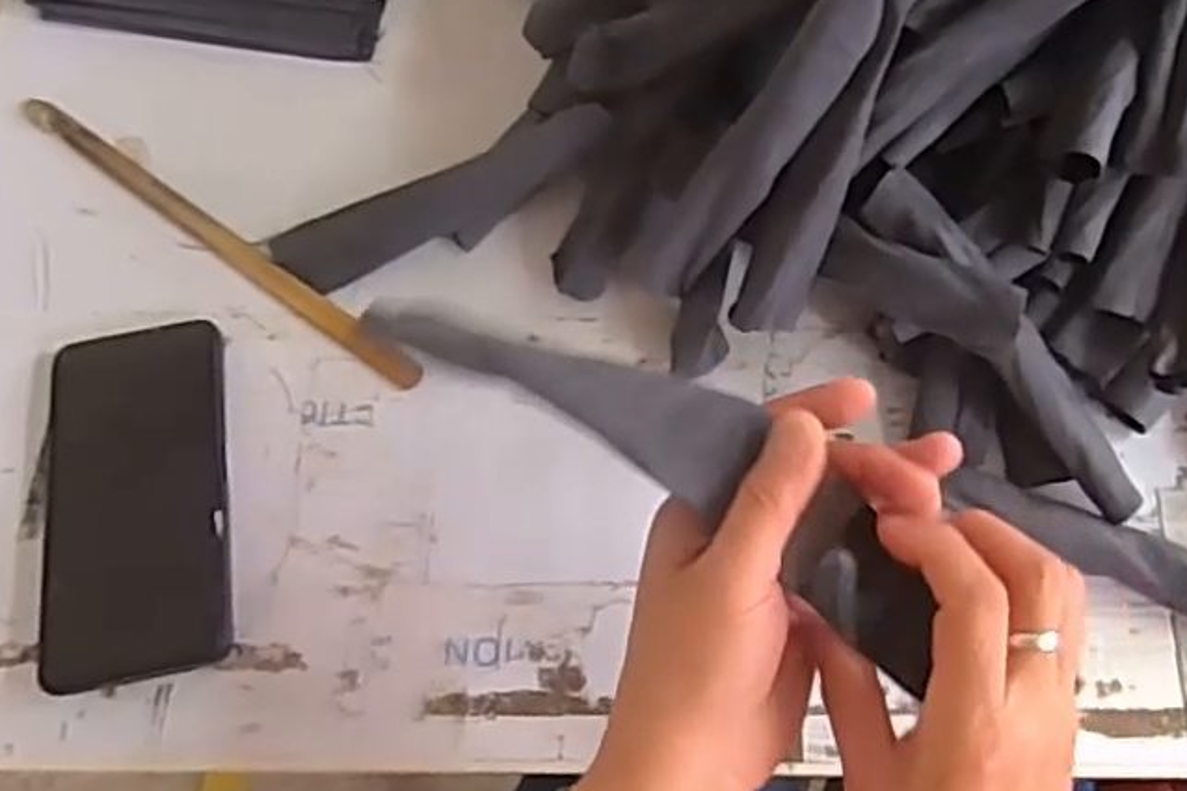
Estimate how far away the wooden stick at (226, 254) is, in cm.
55.1
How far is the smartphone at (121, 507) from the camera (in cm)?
48.8
